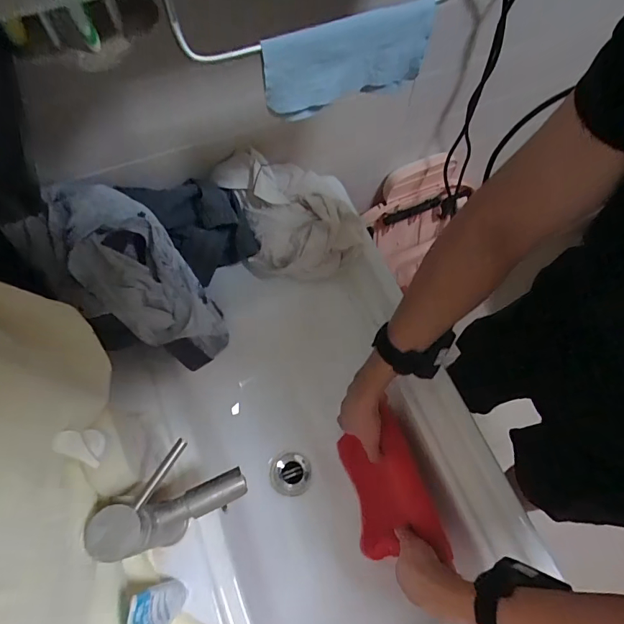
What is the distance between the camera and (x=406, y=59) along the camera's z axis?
394 millimetres

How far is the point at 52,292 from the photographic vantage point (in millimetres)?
477

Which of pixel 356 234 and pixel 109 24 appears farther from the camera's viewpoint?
pixel 356 234

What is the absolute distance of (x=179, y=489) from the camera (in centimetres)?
54.1

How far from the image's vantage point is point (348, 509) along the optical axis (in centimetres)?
66.8

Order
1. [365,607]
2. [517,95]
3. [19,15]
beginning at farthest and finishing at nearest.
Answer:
1. [517,95]
2. [365,607]
3. [19,15]

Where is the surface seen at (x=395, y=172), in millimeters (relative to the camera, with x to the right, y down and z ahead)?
(152, -257, 772)

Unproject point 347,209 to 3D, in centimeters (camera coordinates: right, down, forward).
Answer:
(5.3, -15.3, 62.7)

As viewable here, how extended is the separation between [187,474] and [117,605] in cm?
18.5

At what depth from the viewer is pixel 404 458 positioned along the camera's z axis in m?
0.59

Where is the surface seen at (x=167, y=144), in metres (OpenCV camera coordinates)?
(-0.179, -0.208, 0.524)

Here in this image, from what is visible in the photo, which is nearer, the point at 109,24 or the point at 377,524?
the point at 109,24

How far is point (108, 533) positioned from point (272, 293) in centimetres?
37.9

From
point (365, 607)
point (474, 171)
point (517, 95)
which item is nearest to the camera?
point (365, 607)

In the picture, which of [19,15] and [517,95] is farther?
[517,95]

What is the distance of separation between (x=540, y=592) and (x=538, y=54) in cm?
66.1

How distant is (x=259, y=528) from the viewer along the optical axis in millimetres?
627

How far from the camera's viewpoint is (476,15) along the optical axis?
52.9 cm

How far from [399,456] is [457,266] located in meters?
0.32

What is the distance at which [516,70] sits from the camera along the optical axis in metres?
0.61

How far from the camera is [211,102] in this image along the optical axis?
1.603 feet

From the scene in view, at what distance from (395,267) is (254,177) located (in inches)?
13.82

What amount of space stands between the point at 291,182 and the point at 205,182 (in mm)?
130
